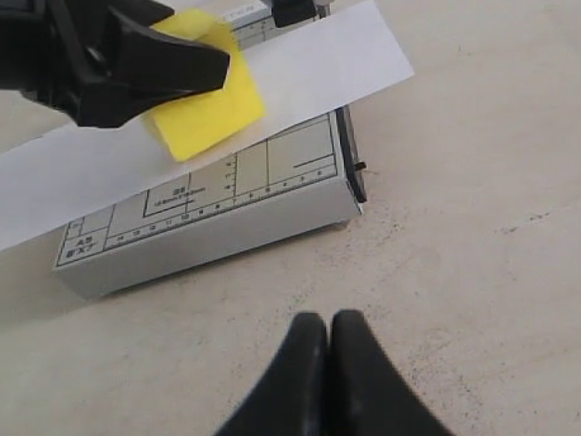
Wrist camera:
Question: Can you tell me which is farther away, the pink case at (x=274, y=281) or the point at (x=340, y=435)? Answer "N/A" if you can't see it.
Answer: N/A

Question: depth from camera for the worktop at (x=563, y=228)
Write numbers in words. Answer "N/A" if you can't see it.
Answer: thirty centimetres

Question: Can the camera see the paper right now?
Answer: yep

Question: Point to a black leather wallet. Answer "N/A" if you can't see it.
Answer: N/A

